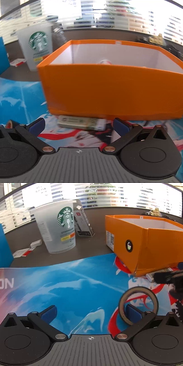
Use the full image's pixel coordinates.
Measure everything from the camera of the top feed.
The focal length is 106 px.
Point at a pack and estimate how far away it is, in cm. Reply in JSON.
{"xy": [82, 122], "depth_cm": 17.5}
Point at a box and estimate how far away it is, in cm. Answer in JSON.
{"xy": [110, 91], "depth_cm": 14.0}
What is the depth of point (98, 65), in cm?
12.2
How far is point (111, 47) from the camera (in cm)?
27.7
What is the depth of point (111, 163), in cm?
4.3
